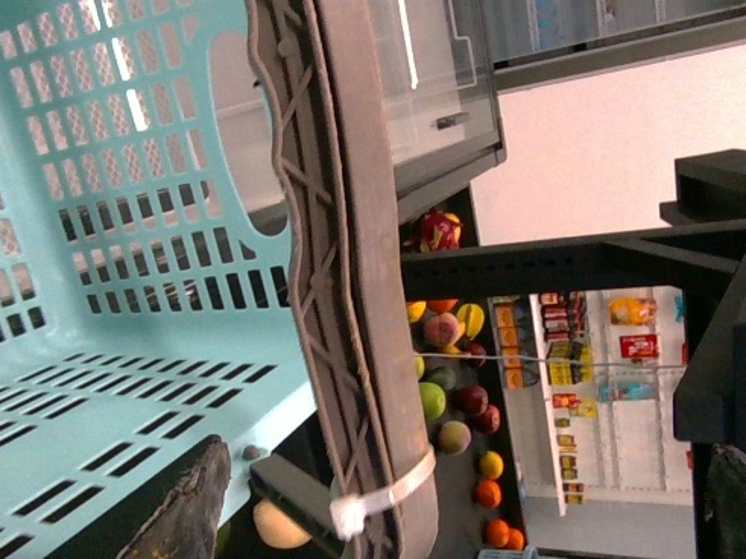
[request] How far are the tips of the gripper jaws from the teal basket at x=110, y=321? Give it in inches. Answer in JSON.
[reply] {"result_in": 13.9}
